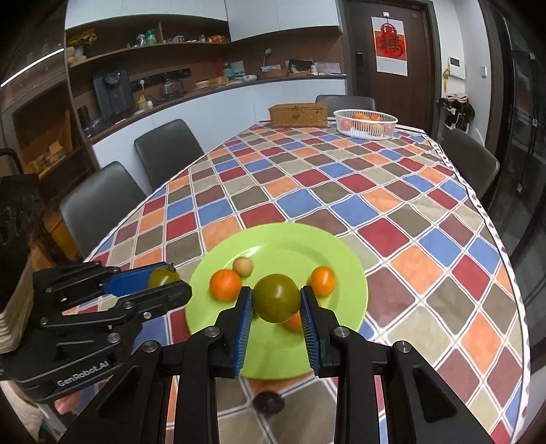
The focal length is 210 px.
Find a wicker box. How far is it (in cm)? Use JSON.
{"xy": [290, 114], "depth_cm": 81.6}
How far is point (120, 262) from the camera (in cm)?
33.6
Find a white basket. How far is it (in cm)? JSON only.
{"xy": [372, 130], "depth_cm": 65.2}
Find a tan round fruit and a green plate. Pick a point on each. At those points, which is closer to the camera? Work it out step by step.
Tan round fruit: at (243, 265), depth ≈ 26.2 cm
Green plate: at (290, 248), depth ≈ 29.8 cm
Compare the depths: 26.2 < 29.8
Closer to the camera: tan round fruit
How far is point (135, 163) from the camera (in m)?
0.871
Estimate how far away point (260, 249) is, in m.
0.303
